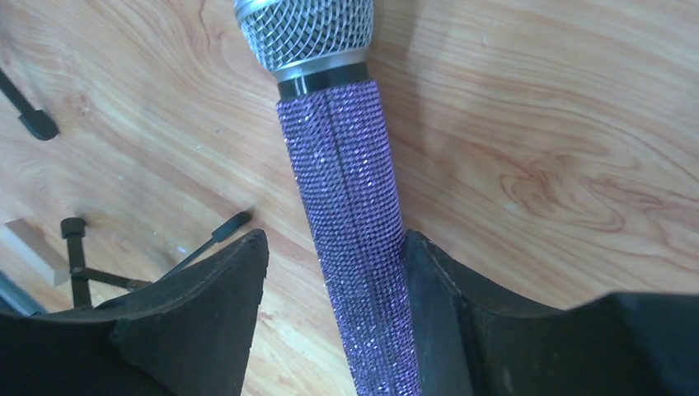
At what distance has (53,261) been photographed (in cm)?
33.1

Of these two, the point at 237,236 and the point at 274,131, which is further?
the point at 237,236

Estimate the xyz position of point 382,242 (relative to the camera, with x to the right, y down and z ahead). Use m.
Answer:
(0.014, 0.017, 0.134)

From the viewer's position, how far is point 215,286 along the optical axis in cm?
9.0

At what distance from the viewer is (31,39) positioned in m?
0.25

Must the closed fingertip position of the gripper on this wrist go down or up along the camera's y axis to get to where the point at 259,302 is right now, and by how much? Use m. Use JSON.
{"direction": "down", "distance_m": 0.022}

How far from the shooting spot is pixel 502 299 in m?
0.07

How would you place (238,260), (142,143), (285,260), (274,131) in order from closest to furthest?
1. (238,260)
2. (274,131)
3. (285,260)
4. (142,143)

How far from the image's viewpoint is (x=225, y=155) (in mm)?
205

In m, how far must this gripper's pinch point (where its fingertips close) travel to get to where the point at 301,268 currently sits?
0.07

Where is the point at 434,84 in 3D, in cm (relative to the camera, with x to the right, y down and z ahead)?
(3.6, -4.5, 14.3)

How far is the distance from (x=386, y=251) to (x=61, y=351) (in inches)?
4.08

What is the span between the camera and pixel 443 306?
0.08 m

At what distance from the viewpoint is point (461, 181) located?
0.15 meters

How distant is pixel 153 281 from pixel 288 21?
0.822 feet

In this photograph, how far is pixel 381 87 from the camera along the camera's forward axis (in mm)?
153

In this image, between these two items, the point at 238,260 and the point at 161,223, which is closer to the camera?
the point at 238,260

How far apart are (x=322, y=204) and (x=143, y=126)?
16.4 centimetres

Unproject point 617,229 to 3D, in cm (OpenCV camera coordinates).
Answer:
(10.2, 1.3, 13.2)

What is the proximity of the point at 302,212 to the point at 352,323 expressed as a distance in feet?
0.23

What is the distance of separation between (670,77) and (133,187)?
0.963 ft

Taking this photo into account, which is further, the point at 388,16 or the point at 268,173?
the point at 268,173

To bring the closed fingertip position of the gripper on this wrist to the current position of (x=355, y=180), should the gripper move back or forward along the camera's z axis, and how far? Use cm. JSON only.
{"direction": "back", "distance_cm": 2.4}

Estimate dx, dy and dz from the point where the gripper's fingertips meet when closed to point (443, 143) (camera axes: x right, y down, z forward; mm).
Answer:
(47, -40, 0)

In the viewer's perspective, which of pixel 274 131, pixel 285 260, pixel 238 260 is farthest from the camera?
pixel 285 260

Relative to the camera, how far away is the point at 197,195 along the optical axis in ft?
0.74

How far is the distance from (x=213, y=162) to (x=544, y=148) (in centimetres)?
17.2
